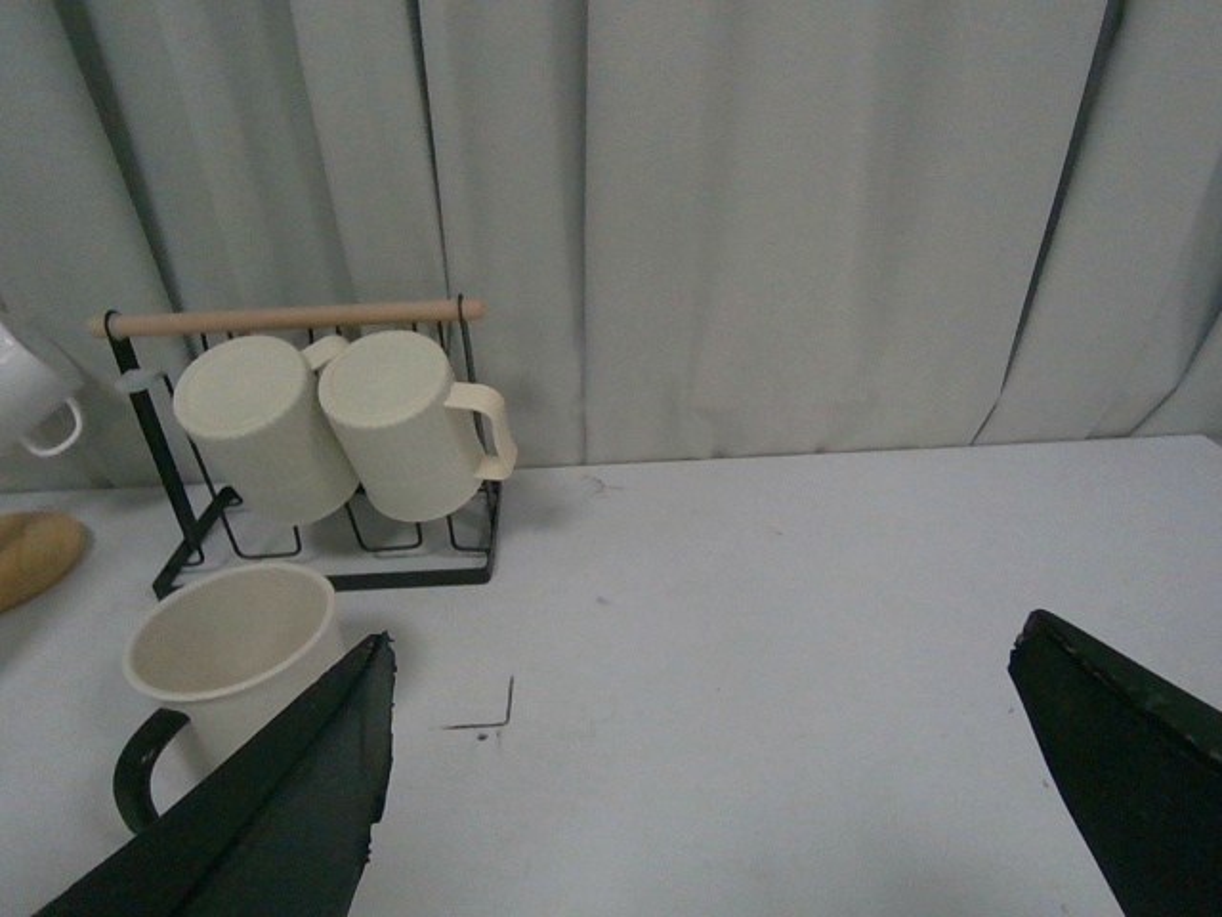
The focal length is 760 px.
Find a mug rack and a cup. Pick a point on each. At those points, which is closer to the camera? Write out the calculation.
Mug rack: pixel (405, 564), depth ≈ 53.4 cm
Cup: pixel (249, 409), depth ≈ 41.7 cm
Depths: 41.7 < 53.4
Closer: cup
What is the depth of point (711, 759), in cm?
39.5
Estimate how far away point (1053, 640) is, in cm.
9.2
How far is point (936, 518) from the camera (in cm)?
57.5
